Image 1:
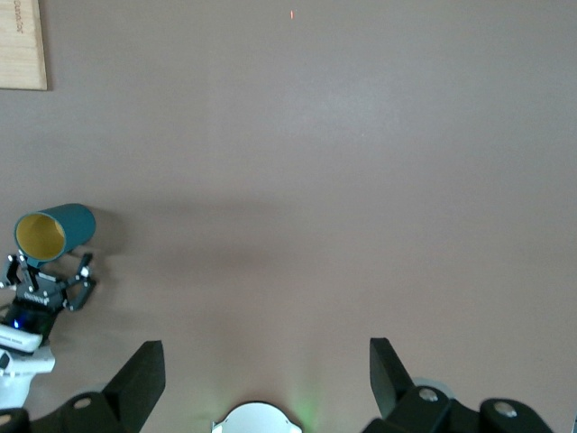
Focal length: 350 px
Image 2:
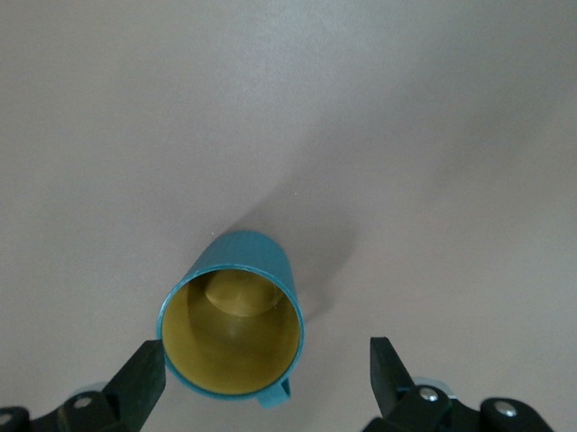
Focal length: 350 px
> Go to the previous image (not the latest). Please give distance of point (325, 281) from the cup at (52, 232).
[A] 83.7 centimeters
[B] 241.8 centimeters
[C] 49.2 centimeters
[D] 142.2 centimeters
C
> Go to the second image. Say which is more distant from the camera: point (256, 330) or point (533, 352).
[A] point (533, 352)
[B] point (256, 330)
A
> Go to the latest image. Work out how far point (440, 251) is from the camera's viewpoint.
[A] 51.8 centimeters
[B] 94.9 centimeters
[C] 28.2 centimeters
C
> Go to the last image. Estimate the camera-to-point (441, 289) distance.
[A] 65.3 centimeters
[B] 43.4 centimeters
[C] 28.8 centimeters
C
